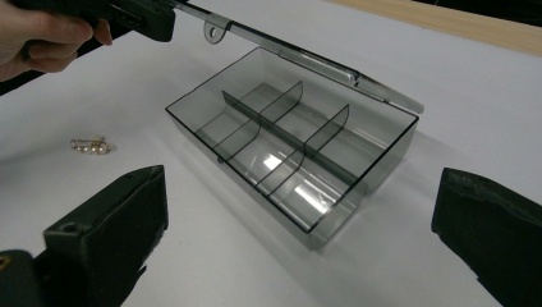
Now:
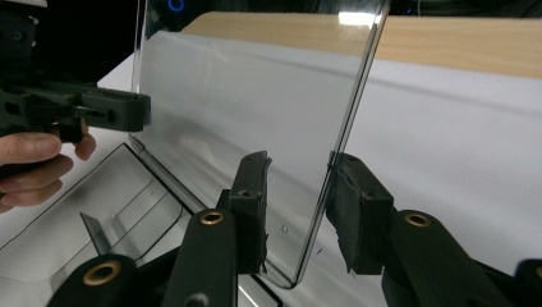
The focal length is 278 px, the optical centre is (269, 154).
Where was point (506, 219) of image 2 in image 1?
[517, 121]
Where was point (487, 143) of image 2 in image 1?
[510, 86]
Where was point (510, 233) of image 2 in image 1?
[519, 127]
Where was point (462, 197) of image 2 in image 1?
[493, 110]
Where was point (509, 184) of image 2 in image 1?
[521, 106]
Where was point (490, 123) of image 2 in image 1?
[513, 76]
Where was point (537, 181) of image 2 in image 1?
[536, 105]
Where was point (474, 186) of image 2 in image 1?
[501, 105]
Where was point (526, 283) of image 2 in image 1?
on the gripper
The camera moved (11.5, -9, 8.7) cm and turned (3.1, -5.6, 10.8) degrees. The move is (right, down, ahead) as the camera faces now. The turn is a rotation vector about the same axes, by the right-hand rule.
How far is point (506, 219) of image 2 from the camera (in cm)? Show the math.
In image 1: (517, 121)
Lens distortion: small
Without the rotation = (517, 121) rotated by (-3.1, 5.6, -10.8) degrees = (557, 81)
Parallax in y = 81 − 219 = -138 px
Pixels from centre = 81 − 154 = -73 px
Depth = (focal length × move down − pixels from centre × move ahead) / parallax = (278 × (-9) − (-73) × 8.7) / (-138) = (-2502 − (-635.1)) / (-138) = -1866.9 / (-138) = 13.5 cm
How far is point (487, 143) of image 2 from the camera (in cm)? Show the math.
In image 1: (510, 86)
Lens distortion: small
Without the rotation = (510, 86) rotated by (-3.1, 5.6, -10.8) degrees = (539, 46)
Parallax in y = 46 − 143 = -97 px
Pixels from centre = 46 − 154 = -108 px
Depth = (focal length × move down − pixels from centre × move ahead) / parallax = (278 × (-9) − (-108) × 8.7) / (-97) = (-2502 − (-939.6)) / (-97) = -1562.4 / (-97) = 16.1 cm
